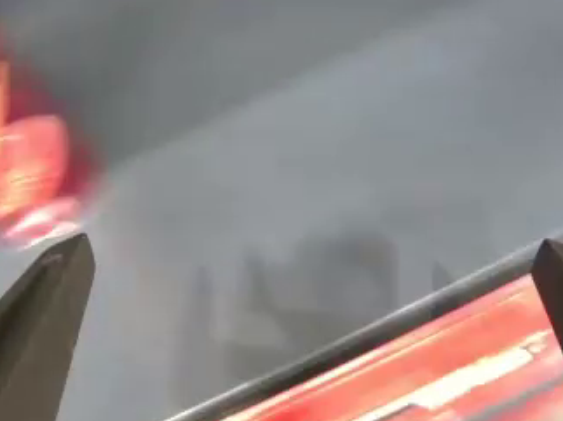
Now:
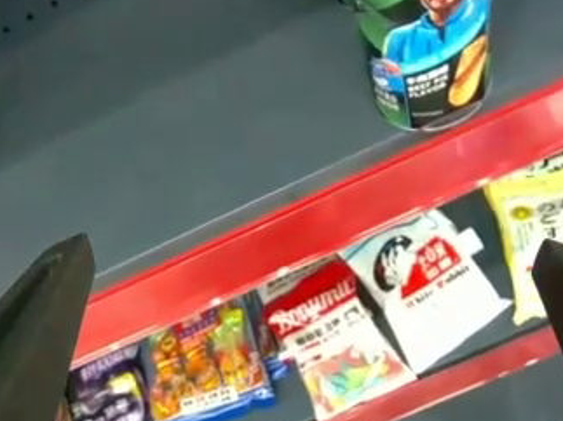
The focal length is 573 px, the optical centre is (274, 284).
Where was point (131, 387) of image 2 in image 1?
hidden
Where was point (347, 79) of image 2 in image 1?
out of view
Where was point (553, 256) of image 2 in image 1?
on the gripper
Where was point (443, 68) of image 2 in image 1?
out of view
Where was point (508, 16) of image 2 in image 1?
out of view
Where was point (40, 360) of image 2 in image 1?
on the gripper
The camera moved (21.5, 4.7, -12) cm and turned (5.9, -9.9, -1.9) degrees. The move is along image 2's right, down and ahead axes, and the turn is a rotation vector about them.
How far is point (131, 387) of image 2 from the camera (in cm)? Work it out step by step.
Same point in image 1: hidden, so can't triangulate
Estimated depth ≈ 76.5 cm
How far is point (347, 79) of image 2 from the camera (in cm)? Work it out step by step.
Same point in image 1: out of view, so can't triangulate
Estimated depth ≈ 35.2 cm
